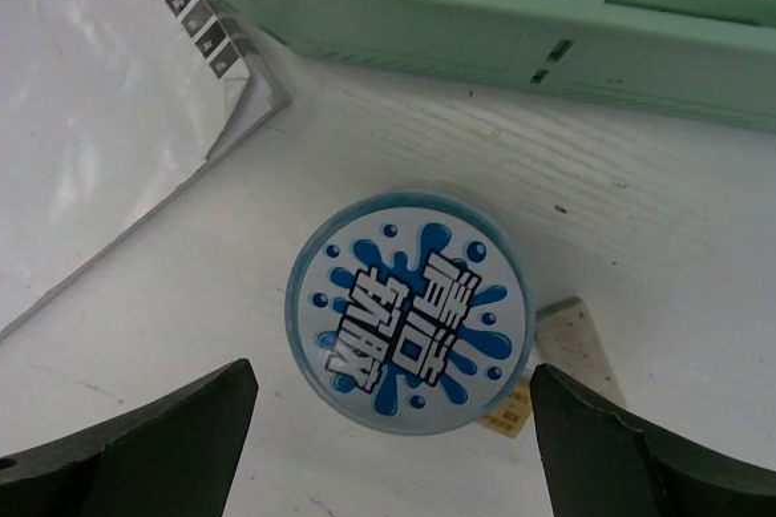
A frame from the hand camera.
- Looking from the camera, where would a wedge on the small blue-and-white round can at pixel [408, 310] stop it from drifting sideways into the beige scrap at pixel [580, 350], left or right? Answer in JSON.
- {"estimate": "right"}
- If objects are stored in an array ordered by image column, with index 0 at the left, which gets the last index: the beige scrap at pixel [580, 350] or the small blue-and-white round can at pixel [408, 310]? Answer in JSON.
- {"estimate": "the beige scrap"}
